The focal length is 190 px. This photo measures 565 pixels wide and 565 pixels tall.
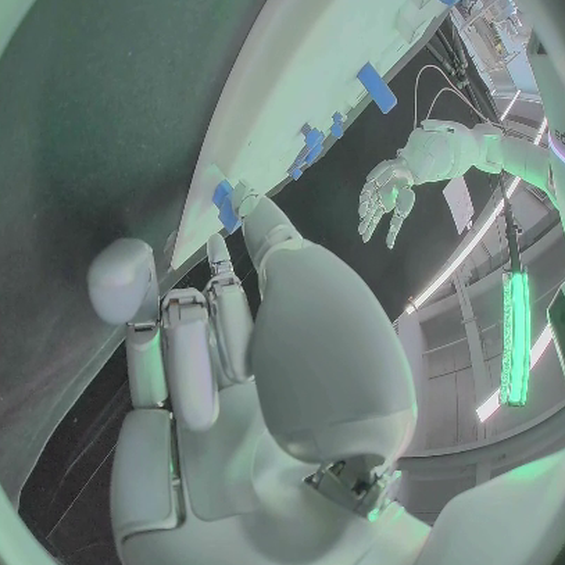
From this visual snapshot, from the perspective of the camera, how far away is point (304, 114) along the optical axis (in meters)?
0.095

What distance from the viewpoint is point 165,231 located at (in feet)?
0.321

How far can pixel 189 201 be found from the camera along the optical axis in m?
0.093

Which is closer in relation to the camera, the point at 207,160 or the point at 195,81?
the point at 195,81

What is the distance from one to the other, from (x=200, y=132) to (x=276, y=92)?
1.36 inches

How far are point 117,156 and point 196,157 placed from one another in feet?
0.140

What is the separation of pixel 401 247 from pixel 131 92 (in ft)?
4.154

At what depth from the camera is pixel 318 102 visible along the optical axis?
0.096 m

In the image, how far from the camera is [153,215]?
0.075m

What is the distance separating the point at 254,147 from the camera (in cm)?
7.5

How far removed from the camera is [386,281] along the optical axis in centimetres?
108.5

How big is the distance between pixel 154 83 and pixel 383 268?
3.993 ft

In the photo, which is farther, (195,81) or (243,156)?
(243,156)

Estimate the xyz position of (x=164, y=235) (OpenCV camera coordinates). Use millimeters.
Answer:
(-72, -23, 99)

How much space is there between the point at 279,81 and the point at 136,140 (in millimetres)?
49

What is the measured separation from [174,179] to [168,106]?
35mm

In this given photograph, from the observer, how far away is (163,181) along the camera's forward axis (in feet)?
0.214

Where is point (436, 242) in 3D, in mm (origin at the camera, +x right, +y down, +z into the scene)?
(1031, -198, 998)

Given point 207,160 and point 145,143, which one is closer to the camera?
point 145,143

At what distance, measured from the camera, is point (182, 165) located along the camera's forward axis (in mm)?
70

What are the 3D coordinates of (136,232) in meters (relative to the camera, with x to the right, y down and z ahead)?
(-0.070, -0.018, 0.071)
